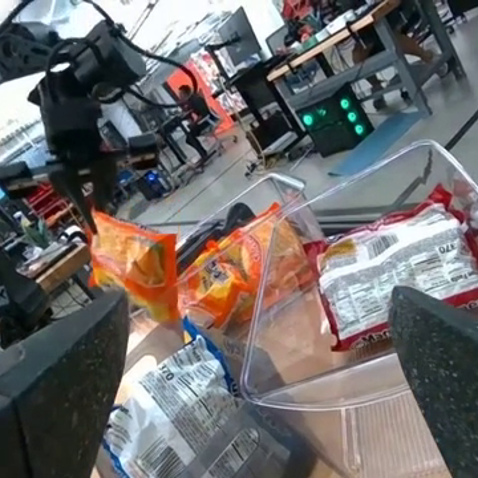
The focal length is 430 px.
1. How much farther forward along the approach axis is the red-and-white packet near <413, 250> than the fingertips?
around 20.3 cm
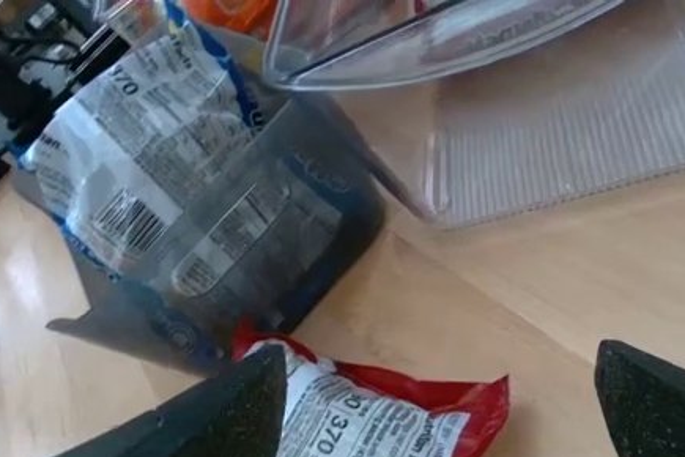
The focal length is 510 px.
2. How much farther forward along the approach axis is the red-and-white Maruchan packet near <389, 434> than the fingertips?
around 3.8 cm
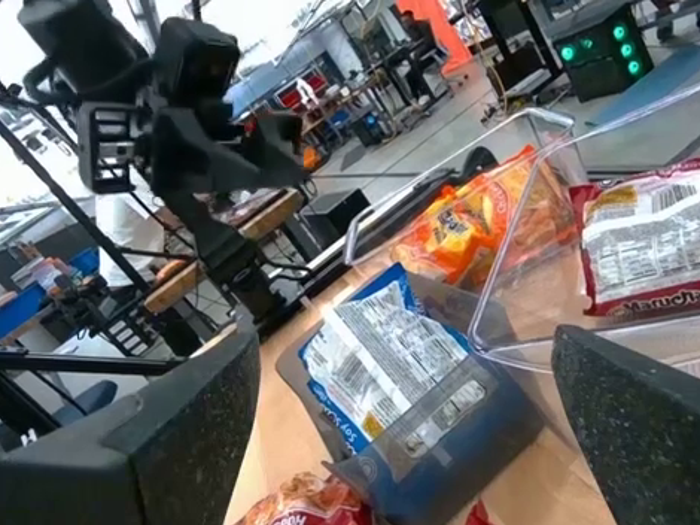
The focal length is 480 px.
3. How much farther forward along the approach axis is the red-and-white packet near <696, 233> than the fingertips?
around 17.5 cm
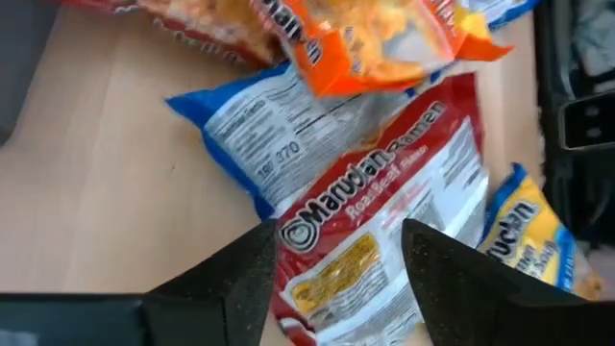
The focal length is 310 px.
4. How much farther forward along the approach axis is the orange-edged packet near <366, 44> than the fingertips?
around 5.4 cm
